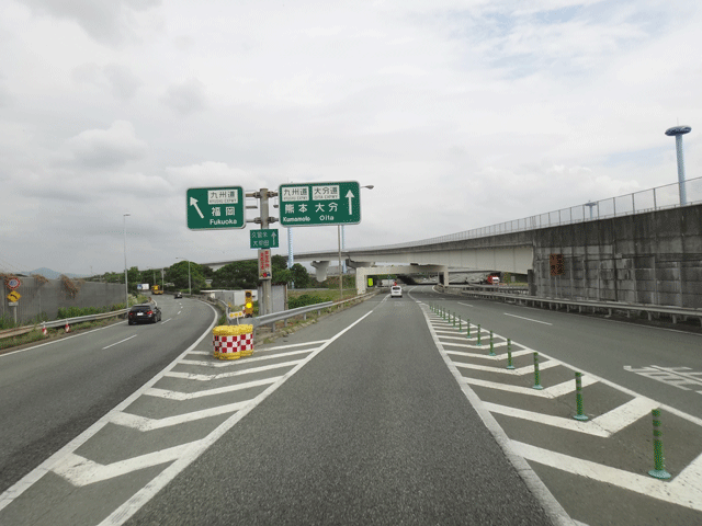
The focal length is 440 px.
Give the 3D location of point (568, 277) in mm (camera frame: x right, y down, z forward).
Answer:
(14296, 972, 28984)

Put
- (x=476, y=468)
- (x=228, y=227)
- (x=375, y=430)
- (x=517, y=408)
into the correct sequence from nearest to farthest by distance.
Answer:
(x=476, y=468) → (x=375, y=430) → (x=517, y=408) → (x=228, y=227)

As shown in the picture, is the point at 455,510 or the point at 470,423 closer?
the point at 455,510

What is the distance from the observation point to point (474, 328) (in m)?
19.5

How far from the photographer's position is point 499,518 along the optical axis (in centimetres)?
376

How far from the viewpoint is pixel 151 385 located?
9430 mm

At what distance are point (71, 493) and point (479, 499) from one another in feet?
13.1

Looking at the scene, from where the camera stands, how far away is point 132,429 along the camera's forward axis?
651 centimetres

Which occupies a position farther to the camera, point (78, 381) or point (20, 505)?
point (78, 381)

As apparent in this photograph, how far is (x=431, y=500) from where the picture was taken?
13.4ft

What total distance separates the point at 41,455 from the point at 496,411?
632 centimetres

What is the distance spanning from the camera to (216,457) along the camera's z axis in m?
5.22

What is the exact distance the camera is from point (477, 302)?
41.6m

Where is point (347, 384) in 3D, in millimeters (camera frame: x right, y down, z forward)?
(-77, 2441, 8891)

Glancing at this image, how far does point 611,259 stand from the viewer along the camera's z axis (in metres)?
24.1

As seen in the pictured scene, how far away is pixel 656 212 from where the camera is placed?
20.9 meters

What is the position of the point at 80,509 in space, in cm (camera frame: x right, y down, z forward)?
(-251, 229, 410)

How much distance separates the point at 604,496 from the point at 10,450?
691cm

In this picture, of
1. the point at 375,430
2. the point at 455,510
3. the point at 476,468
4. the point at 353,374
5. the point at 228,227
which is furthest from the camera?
the point at 228,227

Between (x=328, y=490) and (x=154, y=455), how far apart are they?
245 centimetres

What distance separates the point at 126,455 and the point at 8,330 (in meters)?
17.7

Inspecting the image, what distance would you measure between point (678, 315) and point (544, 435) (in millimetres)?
16946

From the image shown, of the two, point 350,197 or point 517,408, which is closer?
point 517,408
